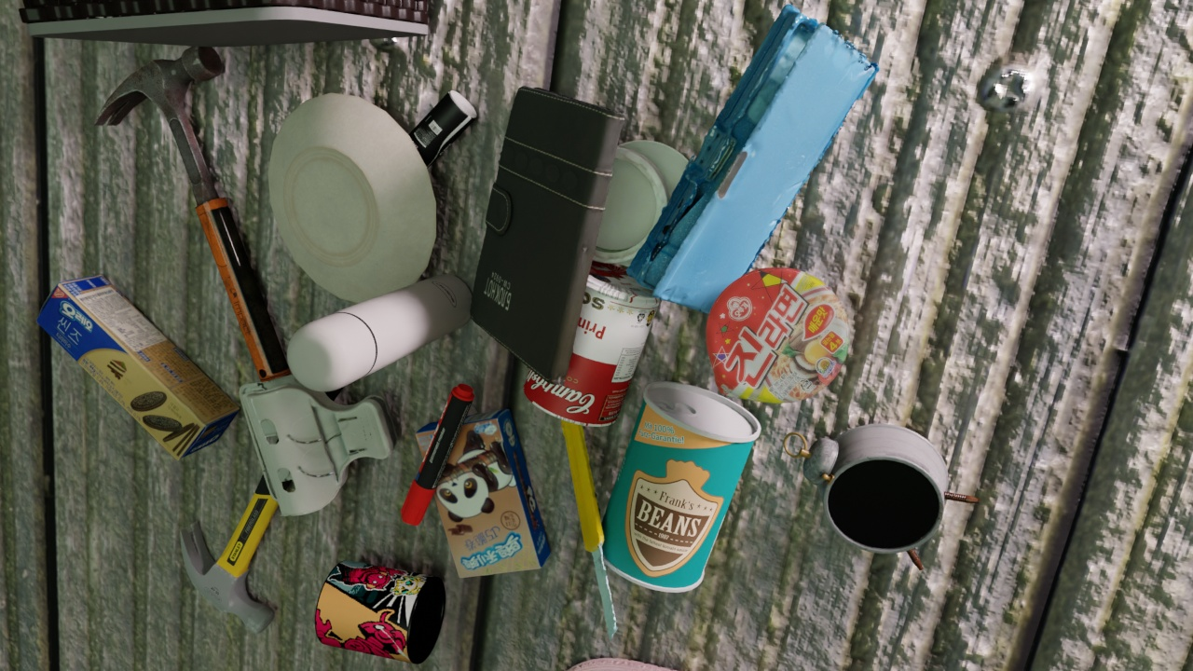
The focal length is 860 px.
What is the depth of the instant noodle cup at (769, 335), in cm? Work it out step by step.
Opposite edges: (705, 335), (852, 335)
Physical size across the view ~ 11.3 cm
Size in pixels = 852 - 705 = 147 px
Depth = focal length * physical size / size in pixels = 860 * 11.3 / 147 = 66.1 cm
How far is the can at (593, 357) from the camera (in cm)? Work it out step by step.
Opposite edges: (636, 280), (556, 418)
Physical size across the view ~ 13.3 cm
Size in pixels = sqrt((636 - 556)**2 + (418 - 280)**2) = 160 px
Depth = focal length * physical size / size in pixels = 860 * 13.3 / 160 = 71.5 cm
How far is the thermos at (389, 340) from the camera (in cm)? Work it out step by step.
Opposite edges: (291, 374), (467, 285)
Physical size across the view ~ 15.7 cm
Size in pixels = sqrt((467 - 291)**2 + (374 - 285)**2) = 197 px
Depth = focal length * physical size / size in pixels = 860 * 15.7 / 197 = 68.5 cm
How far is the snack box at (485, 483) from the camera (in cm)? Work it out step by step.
Opposite edges: (472, 416), (516, 572)
Physical size across the view ~ 15.3 cm
Size in pixels = sqrt((516 - 472)**2 + (572 - 416)**2) = 162 px
Depth = focal length * physical size / size in pixels = 860 * 15.3 / 162 = 81.2 cm
